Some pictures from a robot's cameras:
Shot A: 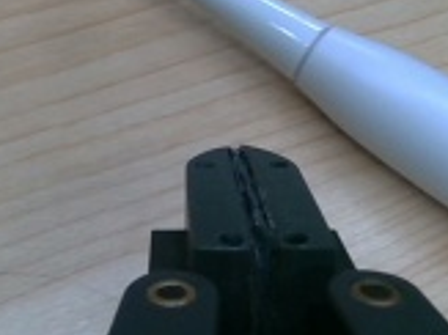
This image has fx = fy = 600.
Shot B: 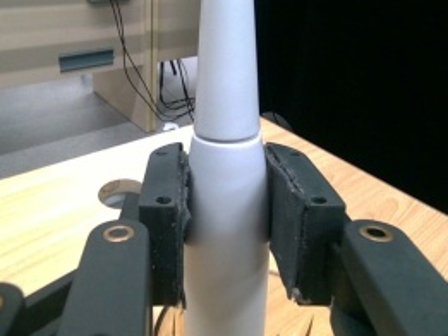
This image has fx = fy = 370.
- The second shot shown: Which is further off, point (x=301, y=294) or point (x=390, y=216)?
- Point (x=390, y=216).
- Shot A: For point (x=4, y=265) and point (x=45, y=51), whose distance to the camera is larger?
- Point (x=45, y=51).
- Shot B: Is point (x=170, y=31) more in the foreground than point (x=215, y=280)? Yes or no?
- No.
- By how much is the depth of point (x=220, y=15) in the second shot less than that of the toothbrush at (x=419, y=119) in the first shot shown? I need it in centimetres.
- 5.1 cm.
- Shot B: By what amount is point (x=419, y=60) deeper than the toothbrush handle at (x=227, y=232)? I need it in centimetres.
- Approximately 92.7 cm.
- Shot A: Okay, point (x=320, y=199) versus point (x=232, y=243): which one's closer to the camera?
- Point (x=232, y=243).
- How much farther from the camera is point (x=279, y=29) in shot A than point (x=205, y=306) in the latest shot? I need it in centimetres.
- 4.7 cm.
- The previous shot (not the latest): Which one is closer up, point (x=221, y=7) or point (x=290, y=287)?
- Point (x=290, y=287).
